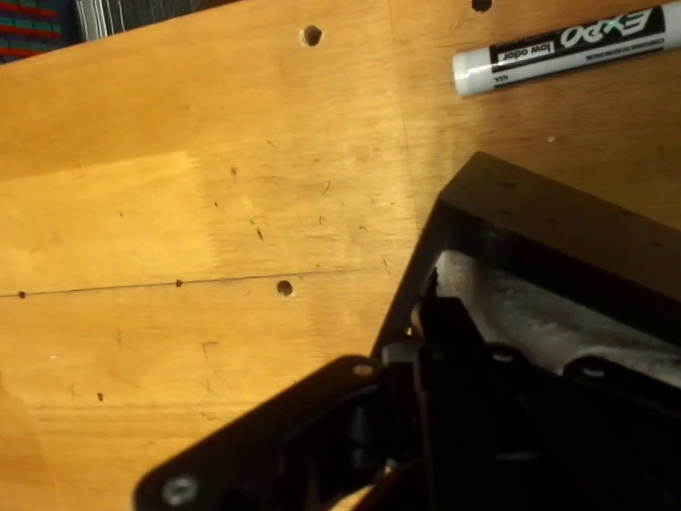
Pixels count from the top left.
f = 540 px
Input: The surface at (263,246) — depth? No need to be exact. Answer in a sentence.
Output: The estimated depth of the surface at (263,246) from the camera is 12 inches.
Input: Q: distance between the surface at (41,211) and the surface at (102,341)? No need to be exact. Answer in a sentence.
Output: A straight line from the surface at (41,211) to the surface at (102,341) would be 4 inches long.
Input: What depth would a depth sensor at the camera report for the surface at (673,410)? No need to be exact. Answer in a sentence.
Output: The surface at (673,410) lies at roughly 4 inches from the camera.
Input: Less than 20 inches between the lens and the surface at (102,341)? Reply YES or NO.
Output: YES
Input: how far the surface at (36,469) from the surface at (673,410)
No need to be exact. Answer in a sentence.
Output: From the surface at (36,469) to the surface at (673,410) it is 18 inches.
Input: Determine the distance from the surface at (50,421) to the surface at (649,201). No need to be exact. Answer in a sentence.
Output: The vector from the surface at (50,421) to the surface at (649,201) has a length of 16 inches.
Input: Relative to the camera, is the surface at (41,211) farther off than the surface at (649,201)? Reply YES or NO.
Output: YES
Input: Depth to the surface at (50,421), please. No need to be exact. Answer in a sentence.
Output: From the lens, the surface at (50,421) is about 16 inches away.
